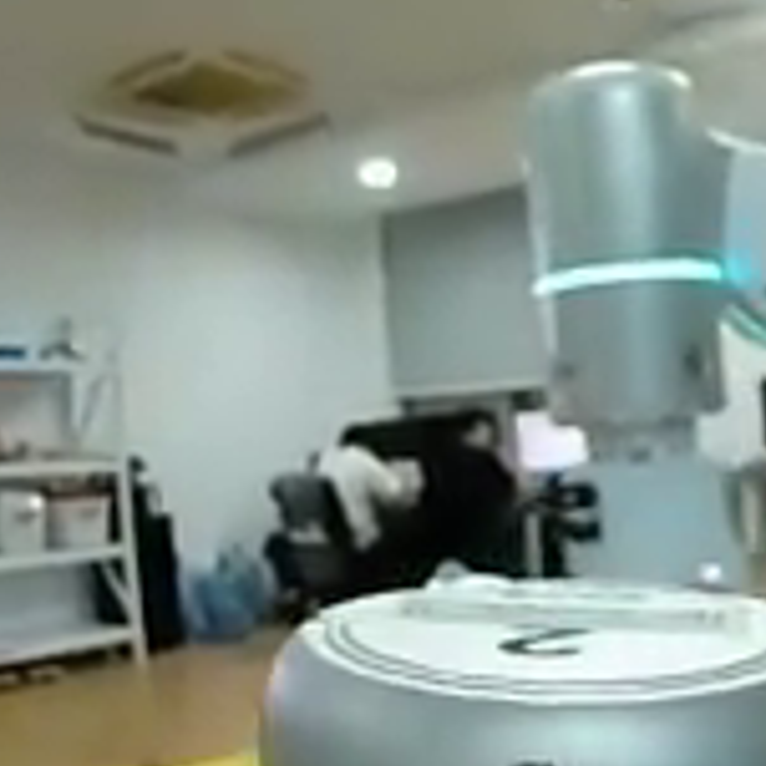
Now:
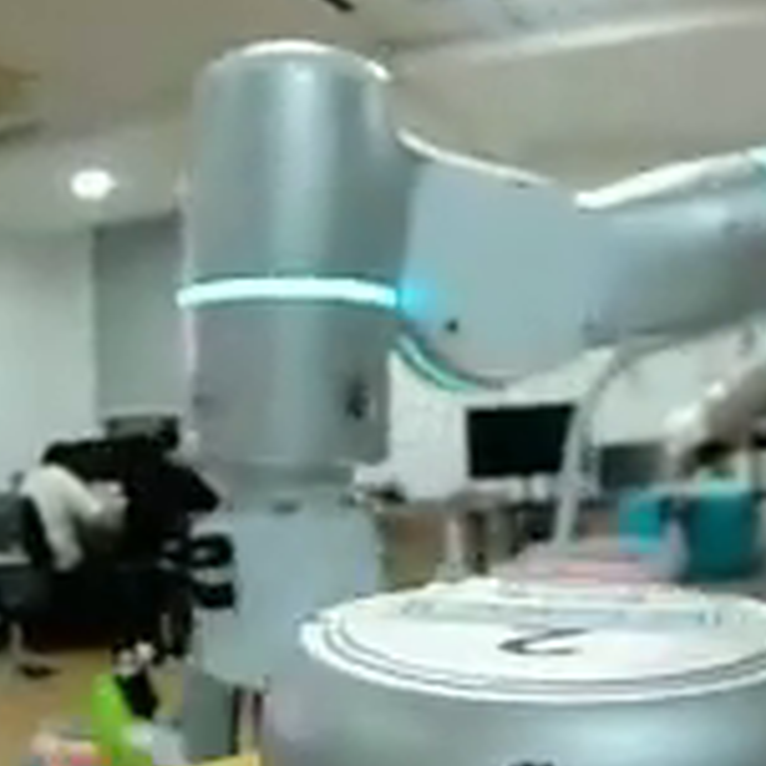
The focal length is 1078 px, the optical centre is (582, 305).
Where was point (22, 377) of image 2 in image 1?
[315, 362]
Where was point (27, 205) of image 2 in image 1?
[314, 197]
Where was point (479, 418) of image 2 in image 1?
out of view
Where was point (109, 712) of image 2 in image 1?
hidden
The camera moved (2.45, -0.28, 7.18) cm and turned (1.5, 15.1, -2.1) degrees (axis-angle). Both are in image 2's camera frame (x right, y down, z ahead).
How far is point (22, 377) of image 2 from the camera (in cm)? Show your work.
In image 1: (315, 362)
Lens distortion: too large to triangulate
Depth ≈ 527.9 cm
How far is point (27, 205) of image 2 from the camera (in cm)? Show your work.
In image 1: (314, 197)
Lens distortion: too large to triangulate
Depth ≈ 513.0 cm
